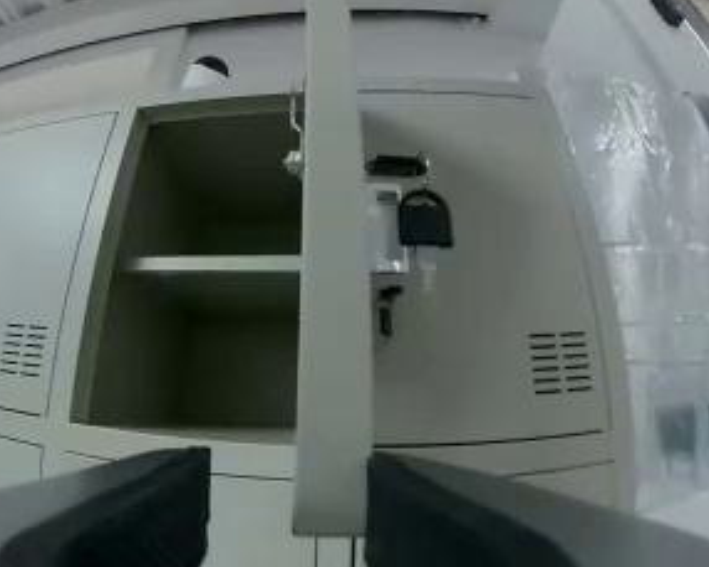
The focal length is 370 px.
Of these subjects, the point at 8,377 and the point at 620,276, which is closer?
the point at 8,377

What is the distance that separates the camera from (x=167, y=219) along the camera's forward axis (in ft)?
1.79

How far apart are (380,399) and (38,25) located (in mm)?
1863

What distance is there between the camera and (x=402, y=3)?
1161mm

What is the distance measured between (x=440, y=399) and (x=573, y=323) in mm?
168

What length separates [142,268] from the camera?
0.42m

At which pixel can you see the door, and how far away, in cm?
[328, 132], 12.6 cm

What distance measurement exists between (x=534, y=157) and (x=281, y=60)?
99.7 cm

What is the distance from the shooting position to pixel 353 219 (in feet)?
0.39

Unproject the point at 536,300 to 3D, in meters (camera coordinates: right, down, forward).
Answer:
(0.191, 0.019, 0.385)

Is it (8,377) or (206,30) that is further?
(206,30)

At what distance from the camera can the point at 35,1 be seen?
0.99m

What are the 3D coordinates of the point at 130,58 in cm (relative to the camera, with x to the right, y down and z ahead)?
(-80.1, -84.6, 109.0)

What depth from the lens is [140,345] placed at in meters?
0.46

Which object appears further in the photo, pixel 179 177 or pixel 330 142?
pixel 179 177

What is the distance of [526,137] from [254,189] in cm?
43.9

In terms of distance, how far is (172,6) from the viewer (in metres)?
1.04

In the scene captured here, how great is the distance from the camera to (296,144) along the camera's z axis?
539 mm
